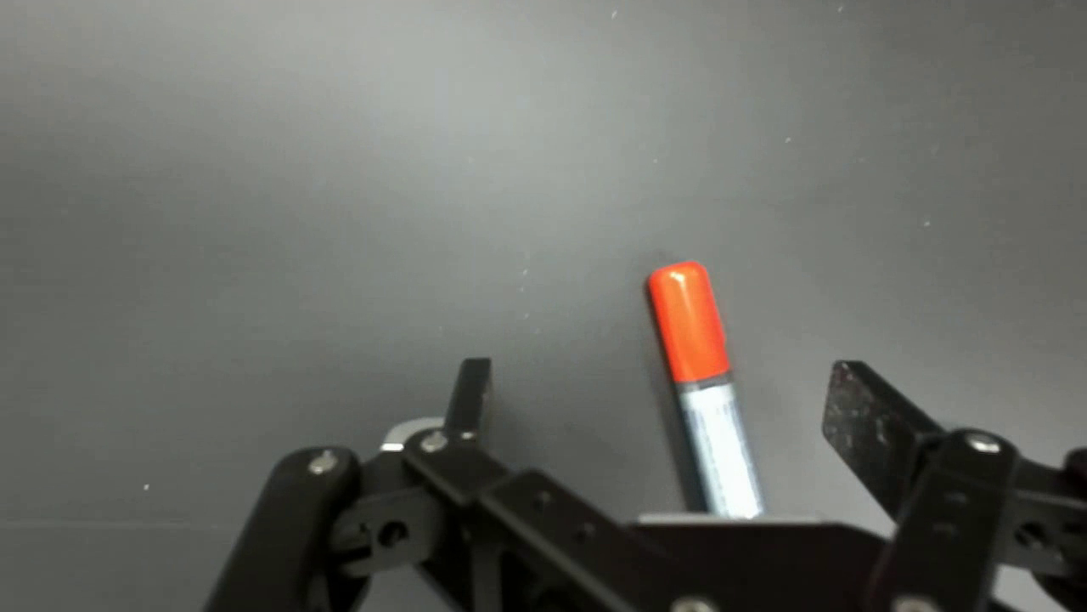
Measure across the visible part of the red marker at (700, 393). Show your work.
Physical size ≈ 1.7 cm
Opposite edges: (679, 400), (732, 385)
Size in pixels = √((732 - 679)² + (400 - 385)²) = 55 px
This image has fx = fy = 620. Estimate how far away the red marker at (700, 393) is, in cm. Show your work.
Depth = focal length × physical size / size in pixels = 620 × 1.7 / 55 = 19.2 cm
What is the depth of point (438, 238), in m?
0.208
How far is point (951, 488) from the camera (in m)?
0.095
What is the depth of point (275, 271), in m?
0.207
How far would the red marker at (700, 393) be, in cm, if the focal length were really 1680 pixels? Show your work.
Depth = focal length × physical size / size in pixels = 1680 × 1.7 / 55 = 51.9 cm
